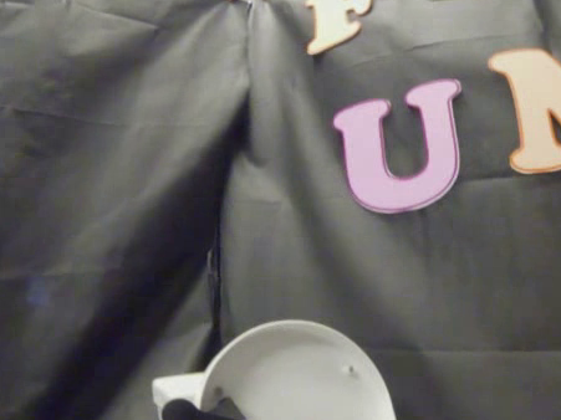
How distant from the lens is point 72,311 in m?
0.702

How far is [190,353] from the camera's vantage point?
2.763 ft

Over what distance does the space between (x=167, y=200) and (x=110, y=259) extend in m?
0.199

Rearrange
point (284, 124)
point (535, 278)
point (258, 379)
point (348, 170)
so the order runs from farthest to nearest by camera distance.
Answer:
point (284, 124) → point (348, 170) → point (535, 278) → point (258, 379)

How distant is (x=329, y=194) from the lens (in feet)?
2.919

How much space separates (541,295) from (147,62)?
1122 mm

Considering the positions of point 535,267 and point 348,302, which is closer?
point 535,267

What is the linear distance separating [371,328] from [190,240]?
18.73 inches

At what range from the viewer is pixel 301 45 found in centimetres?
109.6

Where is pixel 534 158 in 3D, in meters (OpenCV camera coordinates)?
(0.425, -0.126, 0.611)

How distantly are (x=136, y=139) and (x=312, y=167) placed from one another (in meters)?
0.430

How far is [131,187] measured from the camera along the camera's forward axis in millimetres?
871

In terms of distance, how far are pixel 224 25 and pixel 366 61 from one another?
1.860 ft

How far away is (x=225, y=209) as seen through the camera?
1.041 meters

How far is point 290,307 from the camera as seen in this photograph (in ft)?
2.874

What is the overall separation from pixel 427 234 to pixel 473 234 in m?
0.090

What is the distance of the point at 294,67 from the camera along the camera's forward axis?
108.5 cm

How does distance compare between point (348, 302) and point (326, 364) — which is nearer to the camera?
point (326, 364)

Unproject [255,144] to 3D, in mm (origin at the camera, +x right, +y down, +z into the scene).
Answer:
(-73, -196, 1065)

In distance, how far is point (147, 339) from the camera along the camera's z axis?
813mm

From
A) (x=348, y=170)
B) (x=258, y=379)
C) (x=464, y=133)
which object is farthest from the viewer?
(x=348, y=170)

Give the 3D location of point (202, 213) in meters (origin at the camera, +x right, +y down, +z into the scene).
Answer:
(-0.193, 0.001, 0.995)

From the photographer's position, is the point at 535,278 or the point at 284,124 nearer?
the point at 535,278
